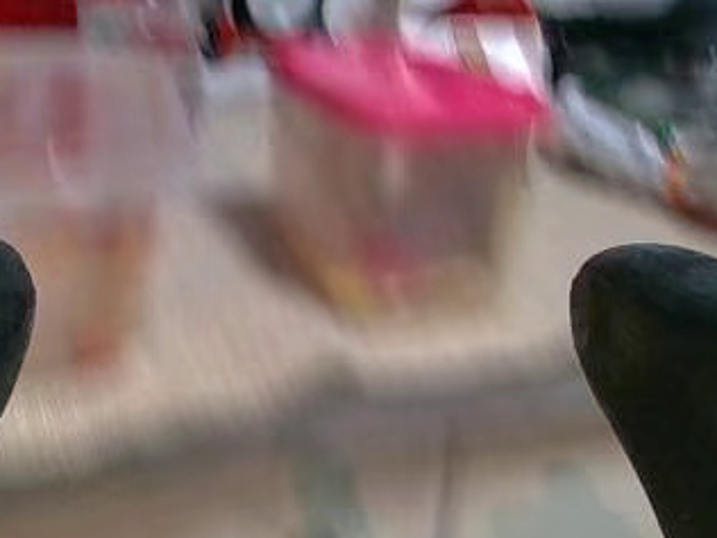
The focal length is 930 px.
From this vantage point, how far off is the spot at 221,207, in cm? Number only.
42.2
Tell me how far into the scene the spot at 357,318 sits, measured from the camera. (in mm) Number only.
334
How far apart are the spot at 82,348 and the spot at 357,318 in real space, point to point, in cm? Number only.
10.0
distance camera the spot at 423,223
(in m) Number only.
0.314
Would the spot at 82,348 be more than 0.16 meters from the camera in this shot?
yes
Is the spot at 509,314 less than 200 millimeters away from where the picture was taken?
no
